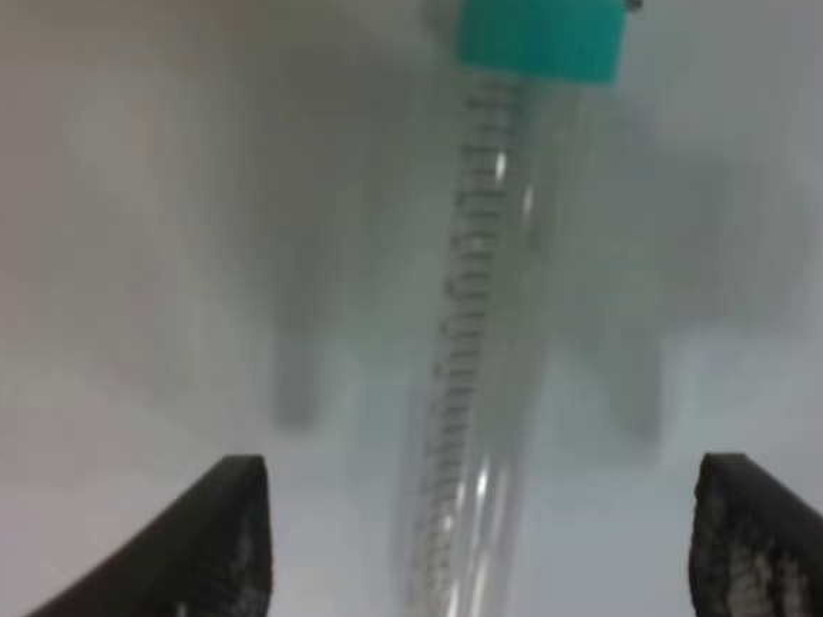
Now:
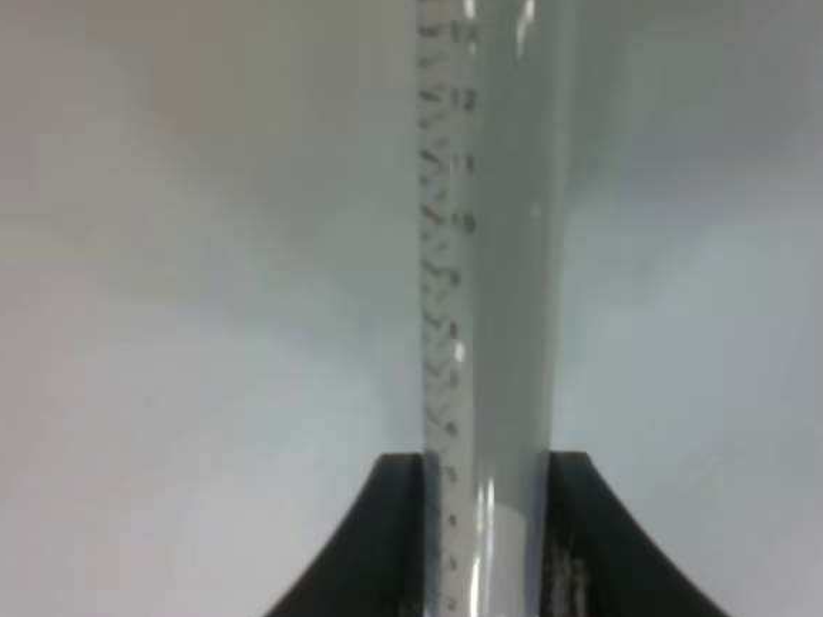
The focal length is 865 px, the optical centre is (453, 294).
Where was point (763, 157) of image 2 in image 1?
[664, 398]
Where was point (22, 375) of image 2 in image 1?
out of view
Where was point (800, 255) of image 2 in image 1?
hidden
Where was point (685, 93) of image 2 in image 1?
[581, 347]
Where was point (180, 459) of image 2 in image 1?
out of view
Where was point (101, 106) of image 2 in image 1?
[23, 407]
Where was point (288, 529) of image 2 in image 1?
out of view
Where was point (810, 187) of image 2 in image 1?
[714, 421]
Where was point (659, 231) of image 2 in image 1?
[578, 473]
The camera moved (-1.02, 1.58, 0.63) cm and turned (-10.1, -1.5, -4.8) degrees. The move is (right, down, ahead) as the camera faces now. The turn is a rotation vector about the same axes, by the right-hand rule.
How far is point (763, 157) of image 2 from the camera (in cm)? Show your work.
Match in image 1: (664, 398)
Lens distortion: small
Corrected for the turn = (664, 398) rotated by (10.1, 1.5, 4.8) degrees = (683, 264)
Parallax in y = 264 - 157 = 107 px
Pixels from centre = 264 - 294 = -30 px
Depth = (focal length · move down - pixels from centre · move ahead) / parallax = (865 · 1.58 - (-30) · 0.63) / 107 = (1366.7 - (-18.9)) / 107 = 1385.6 / 107 = 12.9 cm
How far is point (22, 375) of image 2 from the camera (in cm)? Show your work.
Match in image 1: out of view, so can't triangulate
Depth by eye ≈ 15.2 cm
